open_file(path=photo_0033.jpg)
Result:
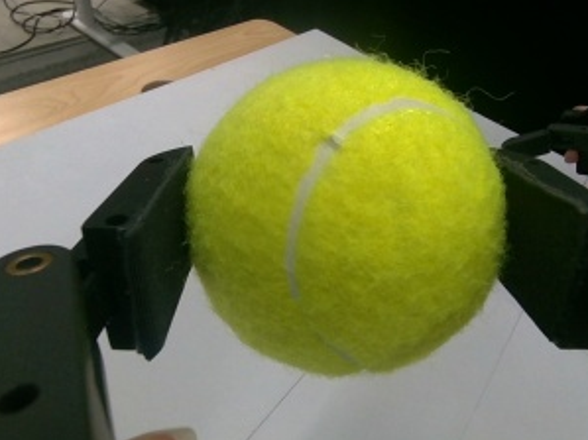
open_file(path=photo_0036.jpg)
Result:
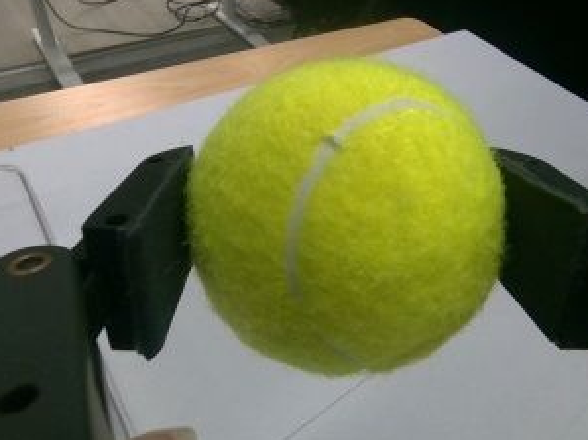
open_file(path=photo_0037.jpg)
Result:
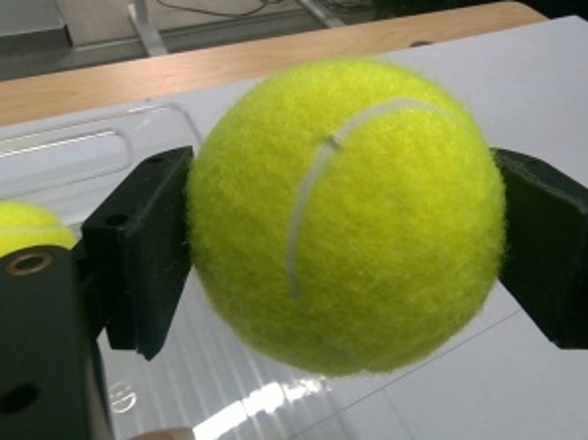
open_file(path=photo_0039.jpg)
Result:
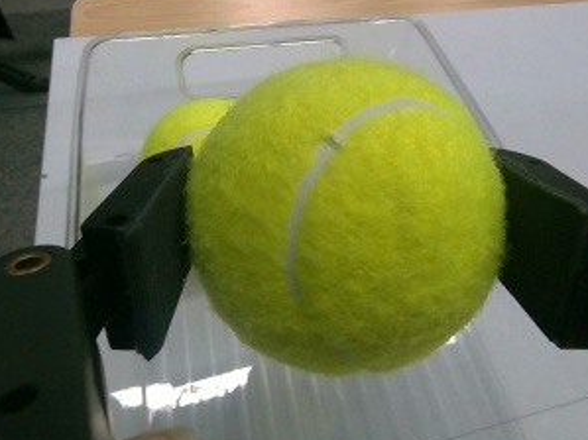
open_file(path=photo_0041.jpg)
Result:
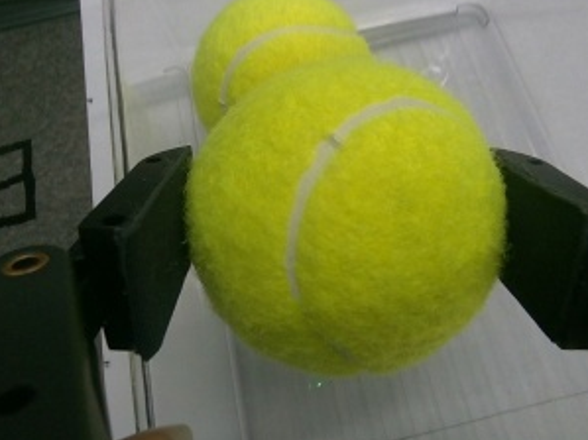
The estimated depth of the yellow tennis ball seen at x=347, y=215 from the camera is 7.5 centimetres.
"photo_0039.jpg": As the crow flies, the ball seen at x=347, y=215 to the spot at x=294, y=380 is 12.8 centimetres.
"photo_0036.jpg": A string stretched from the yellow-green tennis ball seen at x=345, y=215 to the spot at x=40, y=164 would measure 34.0 centimetres.
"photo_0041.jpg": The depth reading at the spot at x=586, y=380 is 14.9 centimetres.
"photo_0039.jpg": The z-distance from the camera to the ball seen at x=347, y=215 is 7.6 centimetres.
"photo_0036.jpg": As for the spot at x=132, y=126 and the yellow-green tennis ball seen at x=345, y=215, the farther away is the spot at x=132, y=126.
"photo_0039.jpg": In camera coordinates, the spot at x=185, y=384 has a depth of 18.0 centimetres.
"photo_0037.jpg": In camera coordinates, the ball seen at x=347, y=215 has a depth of 7.5 centimetres.
